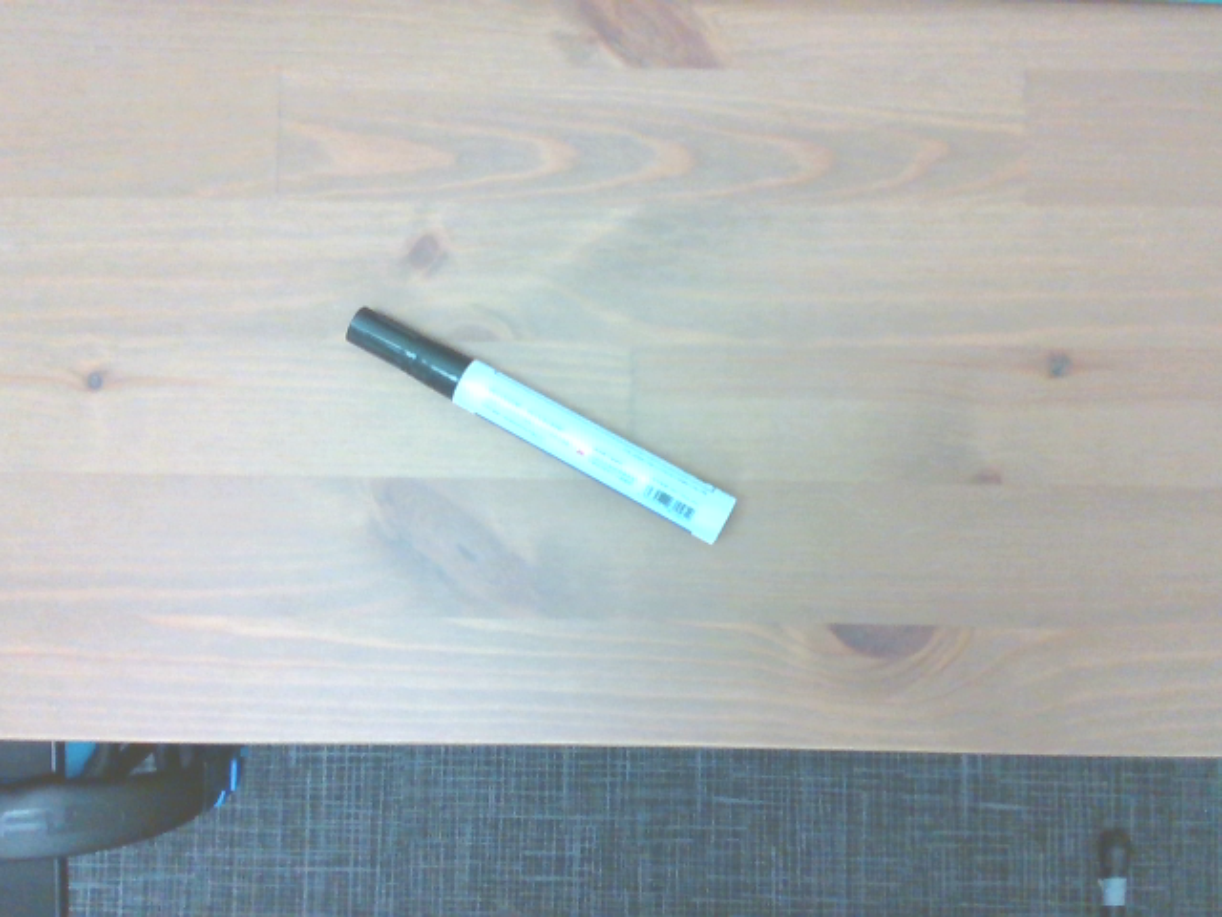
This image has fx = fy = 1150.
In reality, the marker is 1.5 cm wide.
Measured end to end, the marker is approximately 13.1 cm.
